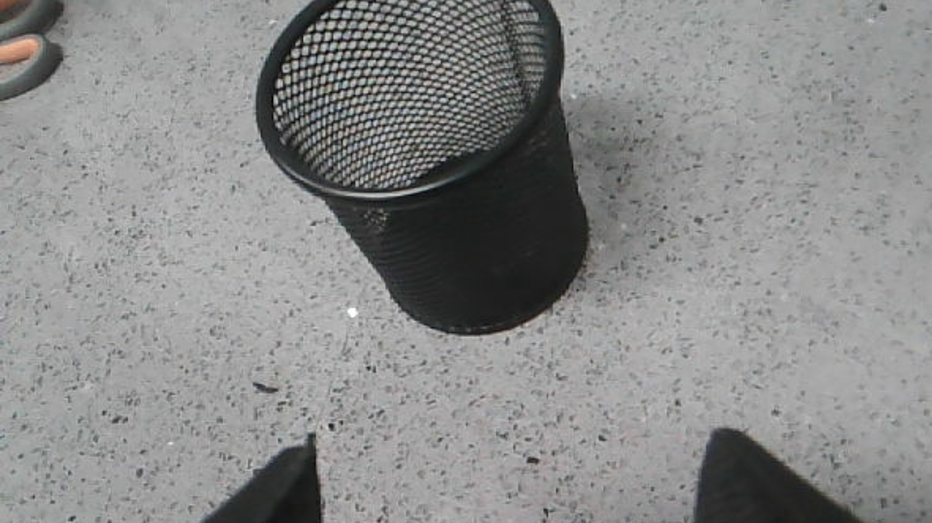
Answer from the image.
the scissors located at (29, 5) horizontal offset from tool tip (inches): 9.9 to the left
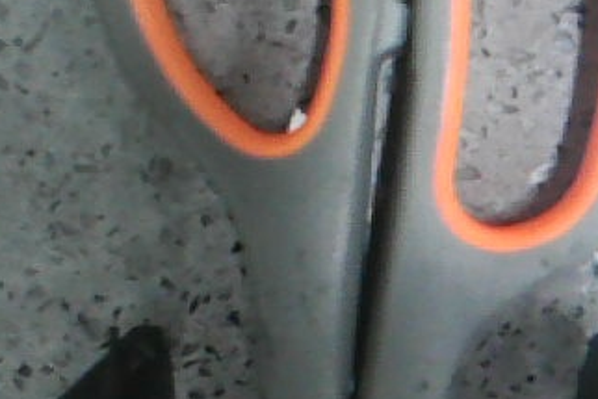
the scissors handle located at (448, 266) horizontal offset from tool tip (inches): 0.4 to the right
